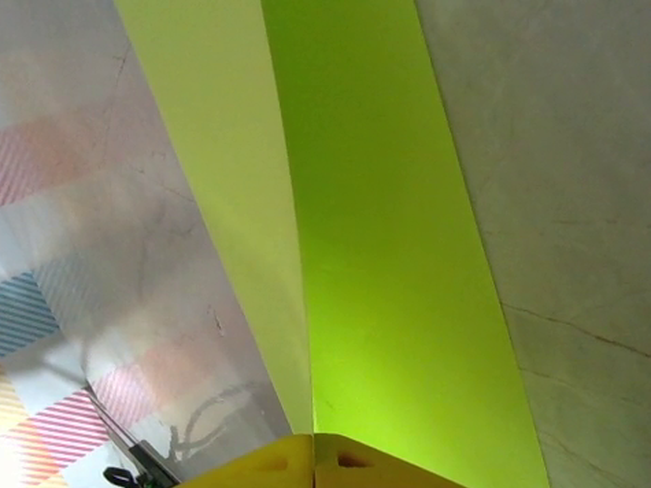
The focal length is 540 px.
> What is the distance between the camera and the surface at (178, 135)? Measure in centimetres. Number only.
14.7
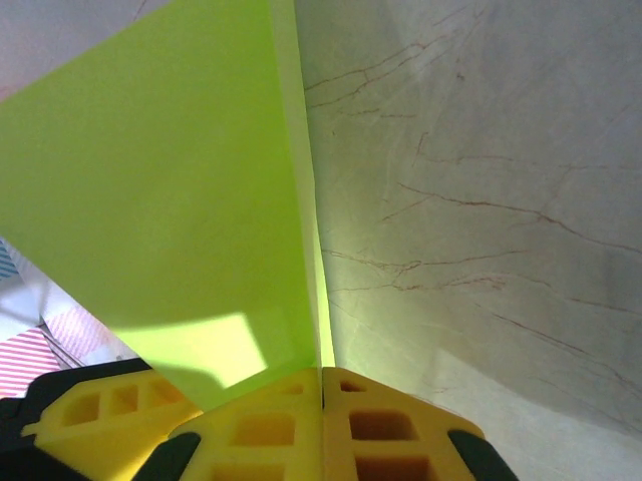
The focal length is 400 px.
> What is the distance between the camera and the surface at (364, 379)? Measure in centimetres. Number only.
8.2
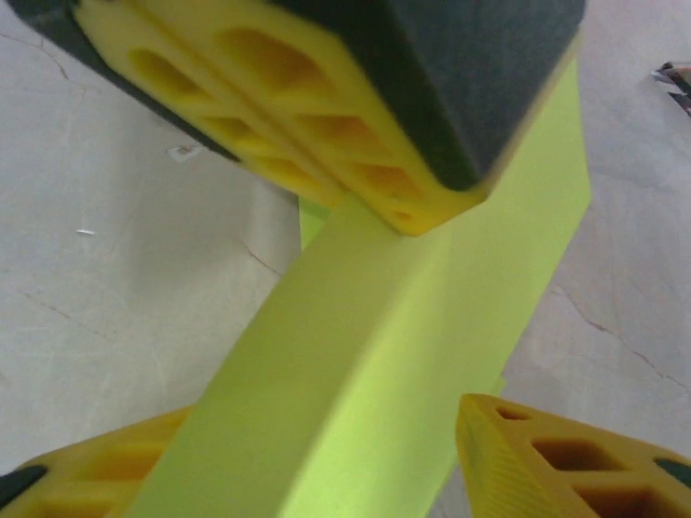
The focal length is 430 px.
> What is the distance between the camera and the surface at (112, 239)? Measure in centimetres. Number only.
10.9
